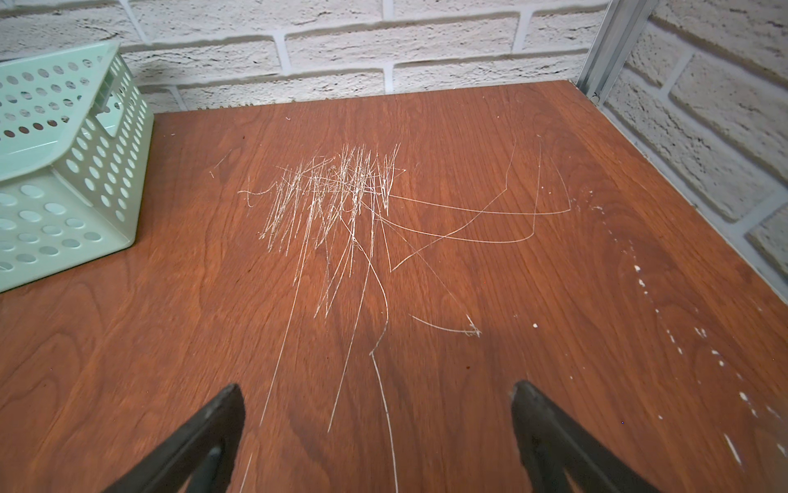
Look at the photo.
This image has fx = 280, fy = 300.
How far left/right must the TCP travel to sit in line with the mint-green basket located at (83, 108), in centimetres?
Answer: Roughly 22.9 cm to the left.
how much further forward from the jaw tips to the mint-green basket
(in centimetres)
Answer: 16.4 cm along the approach axis.
In the wrist cam, what up/down offset separates the end effector's pointing axis from the mint-green basket, in centimetres?
Answer: Offset is 8.1 cm up.
